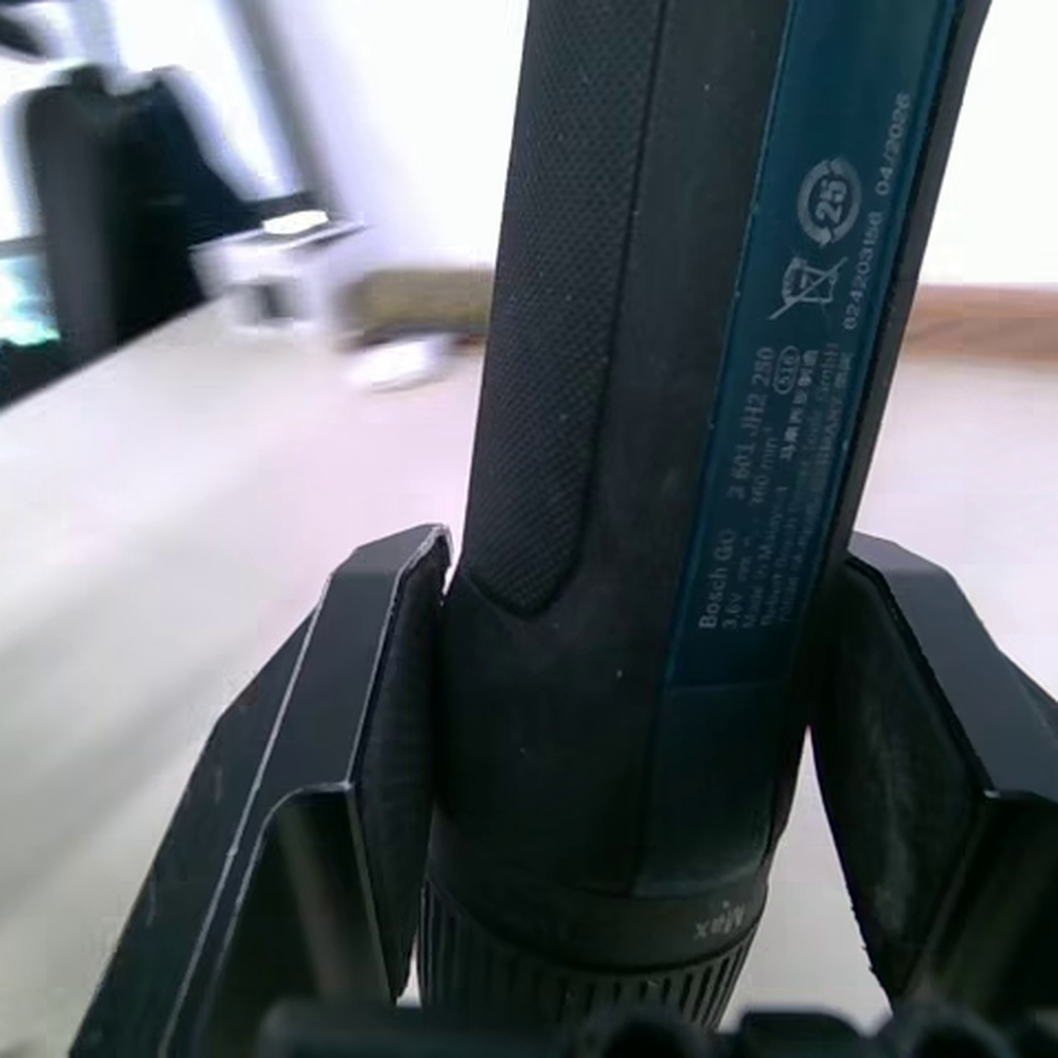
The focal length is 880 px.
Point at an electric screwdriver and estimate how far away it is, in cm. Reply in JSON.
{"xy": [728, 164], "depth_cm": 5.9}
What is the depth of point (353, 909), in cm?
6.3
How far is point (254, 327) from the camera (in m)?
0.767
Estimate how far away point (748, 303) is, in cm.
6.2
